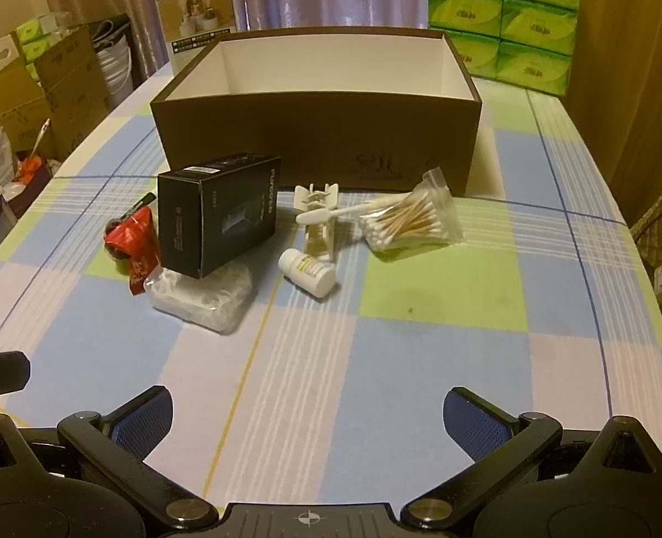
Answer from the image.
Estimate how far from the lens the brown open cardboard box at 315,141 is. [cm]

41.3

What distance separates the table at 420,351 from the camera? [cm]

31.9

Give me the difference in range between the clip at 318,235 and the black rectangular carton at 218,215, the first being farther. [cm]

6.2

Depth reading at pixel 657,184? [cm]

81.6

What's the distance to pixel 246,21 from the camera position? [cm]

143.2

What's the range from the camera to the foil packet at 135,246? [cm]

34.4

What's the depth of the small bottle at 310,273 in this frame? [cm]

34.5

